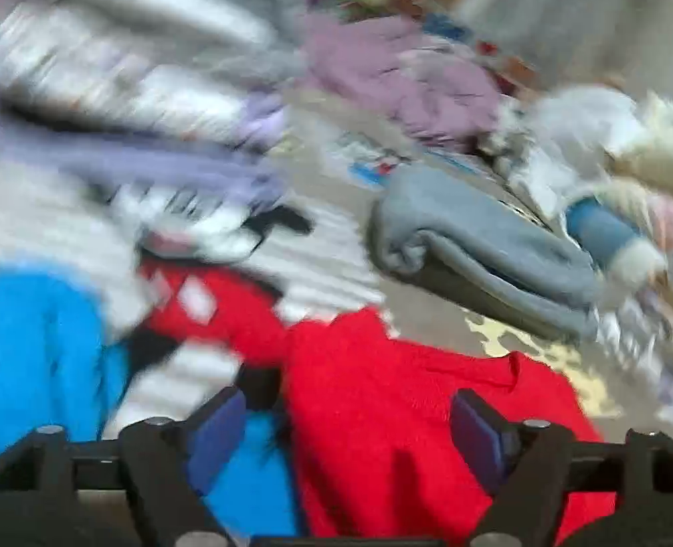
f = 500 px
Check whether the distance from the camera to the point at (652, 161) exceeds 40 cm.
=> yep
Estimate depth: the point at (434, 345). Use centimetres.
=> 32.5
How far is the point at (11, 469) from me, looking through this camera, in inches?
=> 2.9
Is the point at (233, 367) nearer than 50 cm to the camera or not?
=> yep
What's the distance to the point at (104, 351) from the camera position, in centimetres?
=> 19.0
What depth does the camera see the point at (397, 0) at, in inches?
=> 57.2
